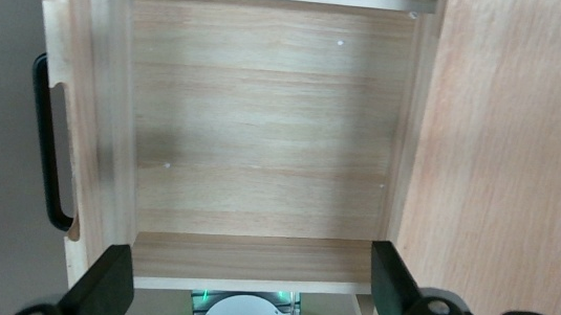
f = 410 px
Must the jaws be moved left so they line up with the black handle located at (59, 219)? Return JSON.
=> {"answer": true}
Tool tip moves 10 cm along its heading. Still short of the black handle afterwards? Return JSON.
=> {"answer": true}
